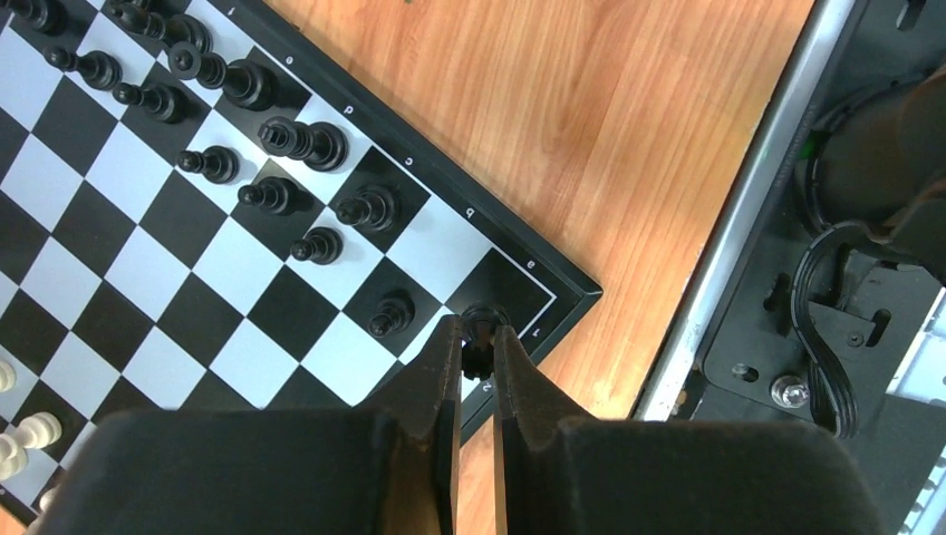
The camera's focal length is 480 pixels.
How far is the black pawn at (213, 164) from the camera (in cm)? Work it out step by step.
Actual size ~ 2.3 cm
Endpoints: (177, 164), (238, 164)
Apparent size = 238 - 177 = 61 px
Depth = focal length * actual size / apparent size = 480 * 2.3 / 61 = 18.1 cm
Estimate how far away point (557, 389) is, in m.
0.092
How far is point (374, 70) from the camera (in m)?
0.205
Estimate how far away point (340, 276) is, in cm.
20.2
